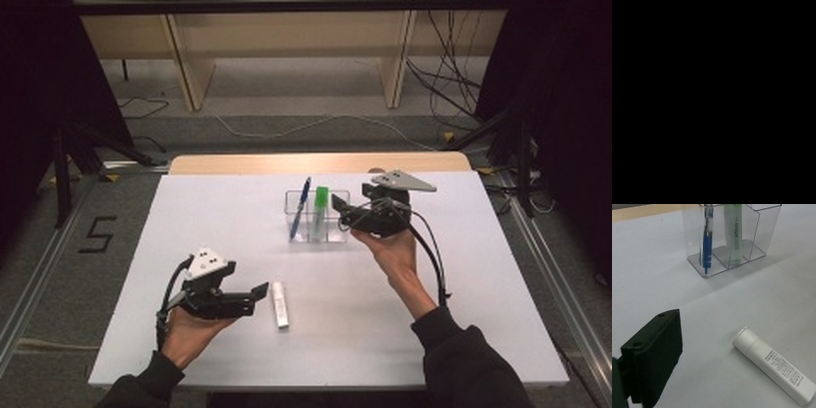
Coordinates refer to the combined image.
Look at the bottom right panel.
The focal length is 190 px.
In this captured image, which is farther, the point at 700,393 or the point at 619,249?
the point at 619,249

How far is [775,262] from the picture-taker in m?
0.305

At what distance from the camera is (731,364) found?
0.626 feet

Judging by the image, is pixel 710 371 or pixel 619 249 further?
pixel 619 249

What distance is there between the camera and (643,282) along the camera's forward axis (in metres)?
0.262

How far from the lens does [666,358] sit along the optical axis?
8.1 centimetres

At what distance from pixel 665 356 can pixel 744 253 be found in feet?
0.759

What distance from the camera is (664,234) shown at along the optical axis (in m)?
0.342

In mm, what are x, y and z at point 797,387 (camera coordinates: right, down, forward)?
(75, 73, 157)

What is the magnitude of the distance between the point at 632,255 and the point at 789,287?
0.244m

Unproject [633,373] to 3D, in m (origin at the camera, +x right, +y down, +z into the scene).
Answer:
(-0.028, 0.024, 0.068)

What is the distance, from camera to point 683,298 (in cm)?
24.6

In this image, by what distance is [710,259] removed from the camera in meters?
0.249

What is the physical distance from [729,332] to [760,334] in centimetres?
3.7

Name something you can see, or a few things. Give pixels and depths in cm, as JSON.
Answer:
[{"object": "white tube", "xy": [774, 366], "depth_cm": 16.7}]

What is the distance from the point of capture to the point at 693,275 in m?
0.276

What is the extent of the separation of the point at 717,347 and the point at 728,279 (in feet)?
0.364
